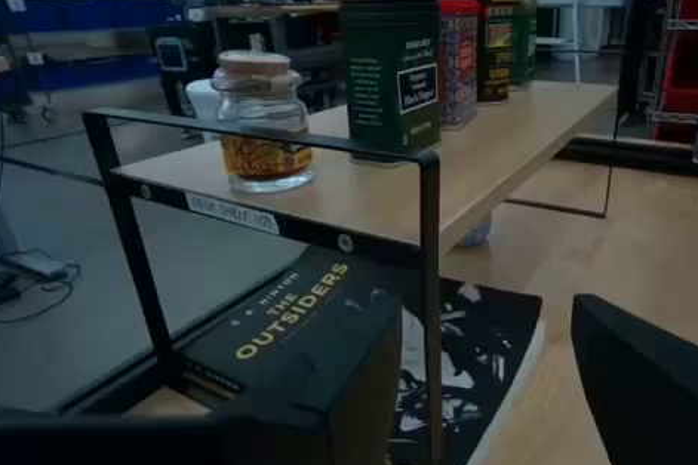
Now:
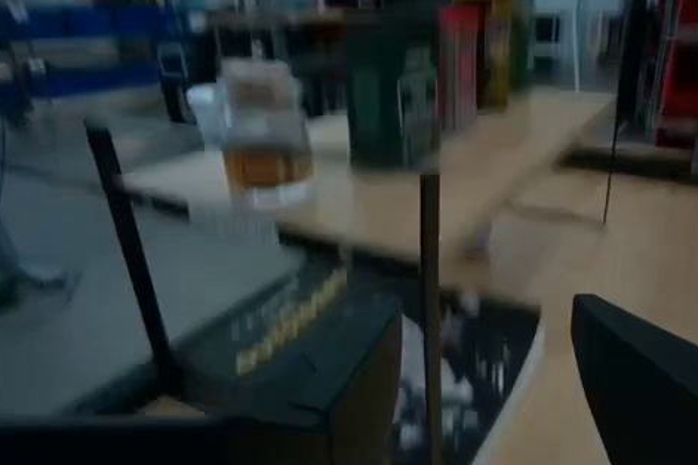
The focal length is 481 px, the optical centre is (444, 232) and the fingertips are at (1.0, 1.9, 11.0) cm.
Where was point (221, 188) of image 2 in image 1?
[220, 181]
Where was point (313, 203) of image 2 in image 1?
[312, 196]
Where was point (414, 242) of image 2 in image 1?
[414, 233]
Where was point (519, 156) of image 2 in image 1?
[519, 148]
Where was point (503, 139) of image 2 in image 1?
[503, 132]
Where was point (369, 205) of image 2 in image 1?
[369, 197]
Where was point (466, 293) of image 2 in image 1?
[466, 285]
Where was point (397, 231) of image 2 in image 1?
[397, 223]
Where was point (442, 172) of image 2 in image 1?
[442, 164]
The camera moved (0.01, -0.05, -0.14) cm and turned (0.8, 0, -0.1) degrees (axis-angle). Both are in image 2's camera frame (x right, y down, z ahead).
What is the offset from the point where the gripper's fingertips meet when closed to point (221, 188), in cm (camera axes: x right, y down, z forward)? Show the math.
Match in image 1: (220, 181)
Lens distortion: small
With the camera's turn undone = (220, 181) rotated by (-0.8, 0, 0.1) degrees = (220, 187)
Parallax in x = 220 - 221 = -1 px, too small to triangulate
Depth by eye: about 23.7 cm
Right of the camera = (x - centre x) * depth / focal length = (221 - 444) * 23.7 / 481 = -11.0 cm
Down from the camera = (y - centre y) * depth / focal length = (188 - 232) * 23.7 / 481 = -2.2 cm
Offset = (right, down, depth) - fingertips = (-11.0, -2.2, 23.7) - (1.0, 1.9, 11.0) = (-12.0, -4.1, 12.7) cm
Between the fingers? no
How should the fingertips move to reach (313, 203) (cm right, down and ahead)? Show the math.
Match in image 1: (312, 196)
Lens distortion: small
With the camera's turn undone = (312, 196) rotated by (-0.8, 0, 0.1) degrees = (312, 203)
Parallax in x = 312 - 313 = -1 px, too small to triangulate
Depth by eye: about 21.8 cm
Right of the camera = (x - centre x) * depth / focal length = (313 - 444) * 21.8 / 481 = -5.9 cm
Down from the camera = (y - centre y) * depth / focal length = (203 - 232) * 21.8 / 481 = -1.3 cm
Offset = (right, down, depth) - fingertips = (-5.9, -1.3, 21.8) - (1.0, 1.9, 11.0) = (-6.9, -3.2, 10.8) cm
Between the fingers? no
